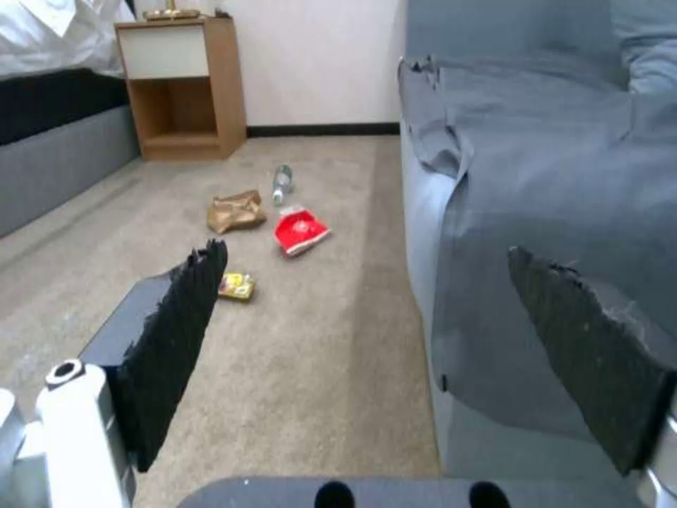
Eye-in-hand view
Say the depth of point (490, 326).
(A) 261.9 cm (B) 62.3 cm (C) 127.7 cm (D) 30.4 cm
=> (D) 30.4 cm
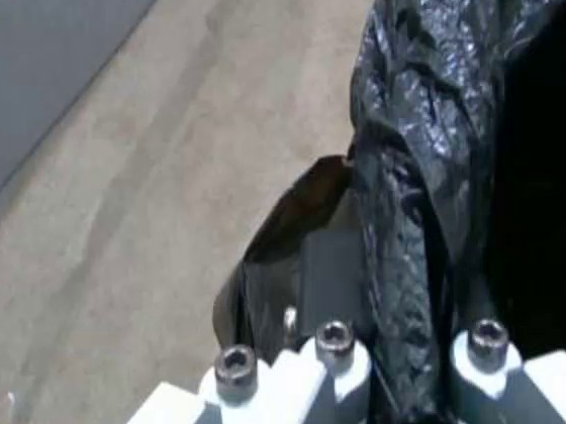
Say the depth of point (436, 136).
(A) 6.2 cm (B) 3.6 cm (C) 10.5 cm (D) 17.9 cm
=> (C) 10.5 cm
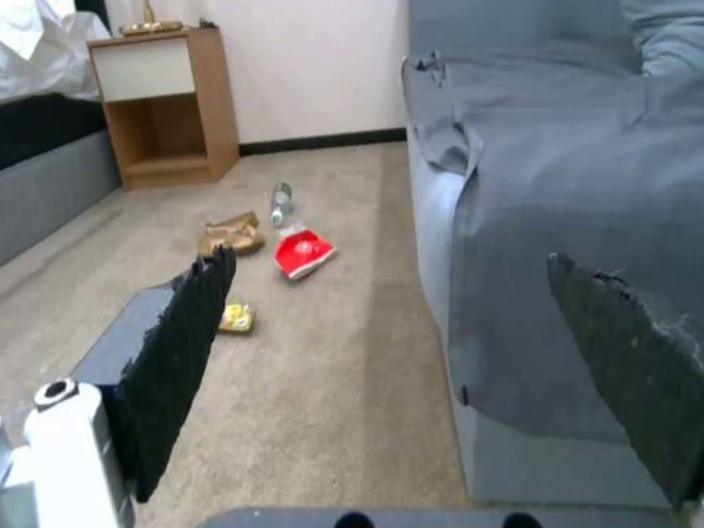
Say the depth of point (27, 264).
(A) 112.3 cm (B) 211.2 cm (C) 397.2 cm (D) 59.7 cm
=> (A) 112.3 cm
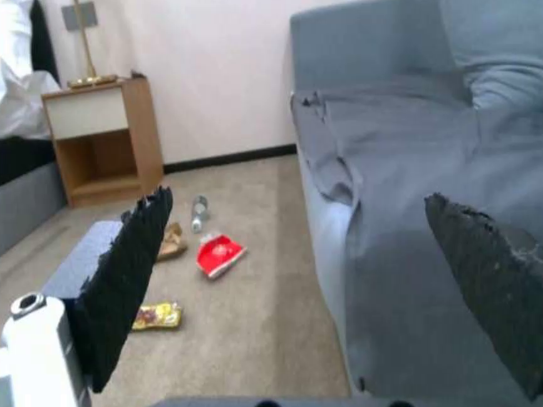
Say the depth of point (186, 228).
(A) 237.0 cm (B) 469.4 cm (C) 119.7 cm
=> (C) 119.7 cm
